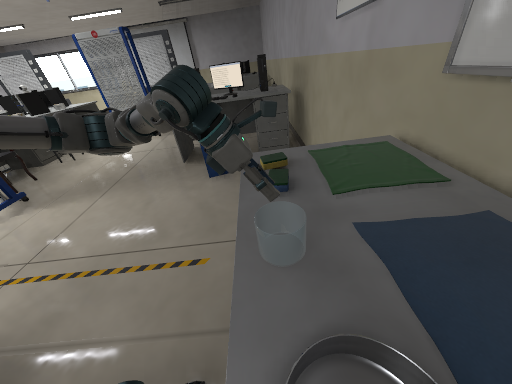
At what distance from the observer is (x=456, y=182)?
0.550 meters

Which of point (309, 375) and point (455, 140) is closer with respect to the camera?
point (309, 375)

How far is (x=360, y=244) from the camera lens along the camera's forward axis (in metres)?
0.418

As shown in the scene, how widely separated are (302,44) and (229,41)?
22.426 ft

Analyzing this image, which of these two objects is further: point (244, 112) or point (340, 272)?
point (244, 112)

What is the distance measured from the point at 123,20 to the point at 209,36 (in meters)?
2.732

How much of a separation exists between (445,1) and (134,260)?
6.585 ft

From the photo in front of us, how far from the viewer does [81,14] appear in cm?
533.1

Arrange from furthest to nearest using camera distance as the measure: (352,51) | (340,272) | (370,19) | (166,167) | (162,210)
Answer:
(166,167) → (162,210) → (352,51) → (370,19) → (340,272)

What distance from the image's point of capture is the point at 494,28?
485 millimetres

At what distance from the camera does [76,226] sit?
1.916 meters

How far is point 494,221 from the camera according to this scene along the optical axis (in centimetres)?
42.3

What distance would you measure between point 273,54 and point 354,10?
14.375 feet

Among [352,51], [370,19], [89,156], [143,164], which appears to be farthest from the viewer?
[89,156]

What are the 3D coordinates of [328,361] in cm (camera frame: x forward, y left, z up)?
(26.6, -9.6, -22.4)

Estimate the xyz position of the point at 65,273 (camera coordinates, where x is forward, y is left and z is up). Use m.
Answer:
(1.445, 1.372, -0.587)

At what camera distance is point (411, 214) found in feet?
1.545

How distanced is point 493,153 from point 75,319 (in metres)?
1.957

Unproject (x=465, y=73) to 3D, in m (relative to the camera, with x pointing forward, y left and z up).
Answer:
(0.558, -0.582, 0.329)

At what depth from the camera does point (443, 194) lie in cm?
51.5

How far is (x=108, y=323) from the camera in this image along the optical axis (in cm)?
110.8

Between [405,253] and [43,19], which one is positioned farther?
[43,19]

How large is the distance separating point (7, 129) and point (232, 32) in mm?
9100
